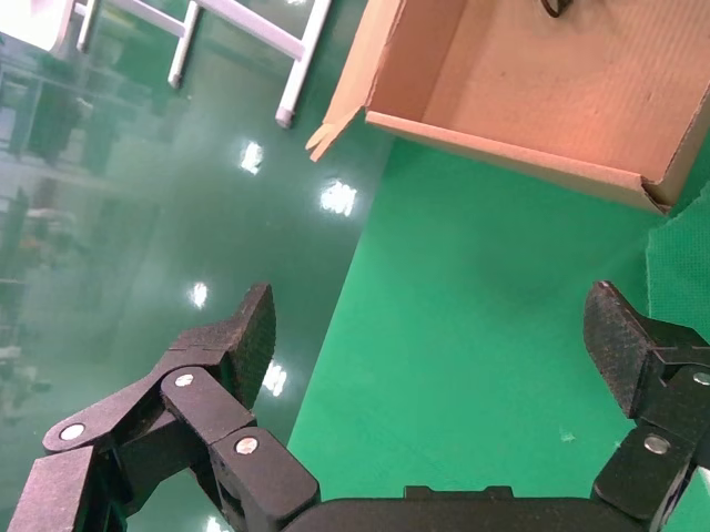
**The spot at (113, 49) and the spot at (313, 33): distance in meters?**
1.85 metres

**The spot at (330, 287) and the spot at (702, 258): distance in meters?**
1.41 metres

**The spot at (448, 270) is how far from the spot at (290, 105) in meters?**
1.60 metres

**how far away is the spot at (490, 239) from the camera in this shot
In meters, please.**
0.29 metres

**How far from the camera would you say the spot at (330, 287) is in meters?**
1.59 metres

